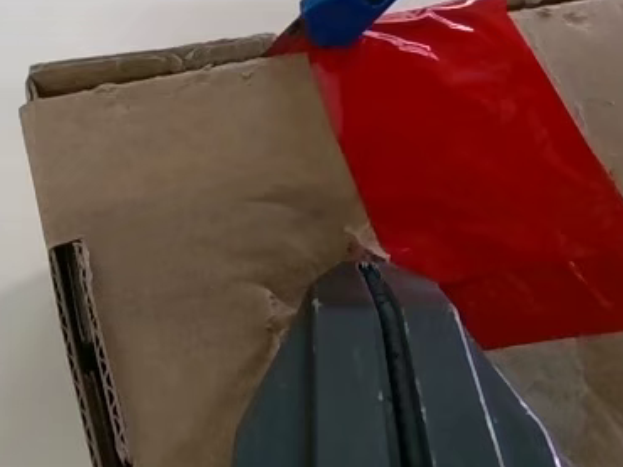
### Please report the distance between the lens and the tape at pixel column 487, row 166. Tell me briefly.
The depth is 12.1 centimeters.

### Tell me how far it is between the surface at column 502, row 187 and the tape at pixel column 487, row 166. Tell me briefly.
approx 0.5 centimeters

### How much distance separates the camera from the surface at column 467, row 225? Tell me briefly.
The depth is 11.5 centimeters.

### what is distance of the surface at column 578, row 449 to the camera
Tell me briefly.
Approximately 9.8 centimeters.

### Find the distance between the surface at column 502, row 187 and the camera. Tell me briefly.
11.9 centimeters.

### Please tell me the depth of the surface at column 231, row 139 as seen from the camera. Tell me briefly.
Estimated at 11.6 centimeters.

